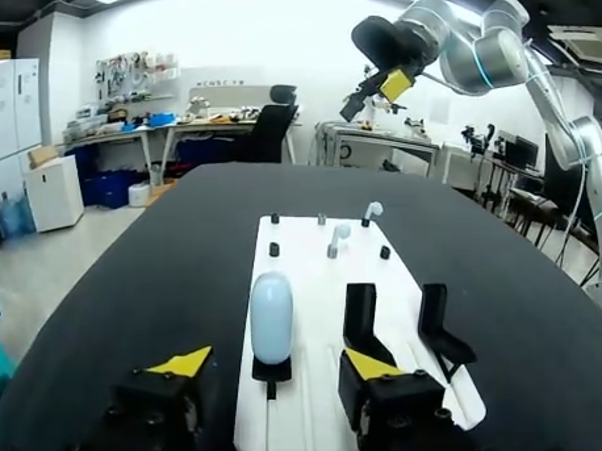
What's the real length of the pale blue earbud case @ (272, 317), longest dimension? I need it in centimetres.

5.1 cm

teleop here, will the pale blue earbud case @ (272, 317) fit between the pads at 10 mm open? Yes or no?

no

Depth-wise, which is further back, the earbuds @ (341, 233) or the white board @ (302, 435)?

the earbuds

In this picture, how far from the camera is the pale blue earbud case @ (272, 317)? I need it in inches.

5.5 in

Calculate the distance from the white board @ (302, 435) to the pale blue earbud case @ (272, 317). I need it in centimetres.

6.9 cm

